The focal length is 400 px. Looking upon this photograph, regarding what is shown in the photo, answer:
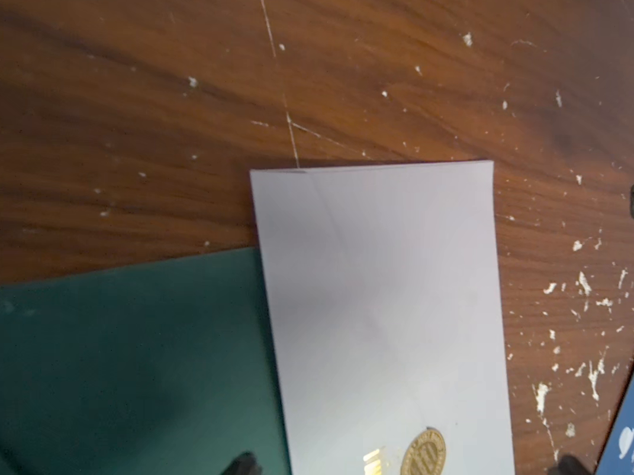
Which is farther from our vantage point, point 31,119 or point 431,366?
point 431,366

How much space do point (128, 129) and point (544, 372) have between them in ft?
0.697

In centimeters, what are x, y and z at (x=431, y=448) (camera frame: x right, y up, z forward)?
(4.9, -8.4, 16.3)

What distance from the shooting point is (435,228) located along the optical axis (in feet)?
0.528

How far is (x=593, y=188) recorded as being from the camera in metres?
0.215

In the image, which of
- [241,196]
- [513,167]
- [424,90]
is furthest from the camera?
[513,167]

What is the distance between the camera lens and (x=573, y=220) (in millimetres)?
206

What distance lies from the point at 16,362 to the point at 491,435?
17.8cm

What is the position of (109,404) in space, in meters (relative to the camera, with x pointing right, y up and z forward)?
(-0.050, -0.039, 0.115)

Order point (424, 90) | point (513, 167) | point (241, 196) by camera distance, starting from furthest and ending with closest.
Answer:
point (513, 167) → point (424, 90) → point (241, 196)

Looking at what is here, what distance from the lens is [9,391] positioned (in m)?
0.106

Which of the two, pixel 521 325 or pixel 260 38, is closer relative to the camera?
pixel 260 38

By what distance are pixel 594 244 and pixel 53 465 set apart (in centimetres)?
26.0

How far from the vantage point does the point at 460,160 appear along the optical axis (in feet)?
0.545

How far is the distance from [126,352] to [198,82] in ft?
0.230

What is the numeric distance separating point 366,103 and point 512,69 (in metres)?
0.090

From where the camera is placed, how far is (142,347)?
117mm

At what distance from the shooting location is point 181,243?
0.397ft

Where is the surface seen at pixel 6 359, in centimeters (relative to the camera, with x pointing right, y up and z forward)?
(-6.7, -2.5, 10.6)

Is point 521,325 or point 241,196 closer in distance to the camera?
point 241,196

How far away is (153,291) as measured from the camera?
0.387ft

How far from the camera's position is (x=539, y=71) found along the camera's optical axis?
0.621 ft

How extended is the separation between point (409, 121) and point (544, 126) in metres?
0.094
